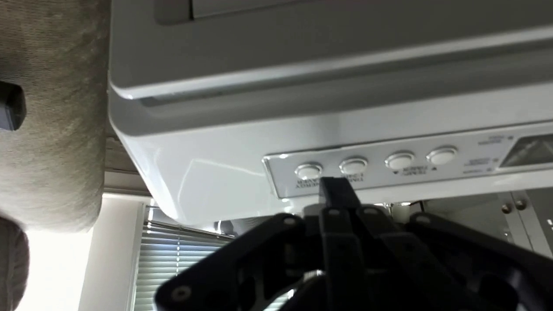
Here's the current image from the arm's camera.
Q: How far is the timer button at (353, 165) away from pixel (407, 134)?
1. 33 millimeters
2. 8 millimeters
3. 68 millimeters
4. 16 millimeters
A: 1
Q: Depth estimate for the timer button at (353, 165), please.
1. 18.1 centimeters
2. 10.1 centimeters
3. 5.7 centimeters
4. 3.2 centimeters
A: 1
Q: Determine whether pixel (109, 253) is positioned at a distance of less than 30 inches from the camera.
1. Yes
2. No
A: 2
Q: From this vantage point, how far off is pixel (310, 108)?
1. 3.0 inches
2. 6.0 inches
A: 2
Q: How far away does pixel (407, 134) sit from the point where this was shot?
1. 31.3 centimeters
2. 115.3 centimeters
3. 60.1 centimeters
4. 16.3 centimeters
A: 4
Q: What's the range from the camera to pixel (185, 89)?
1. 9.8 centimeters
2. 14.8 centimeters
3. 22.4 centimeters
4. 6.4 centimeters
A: 2
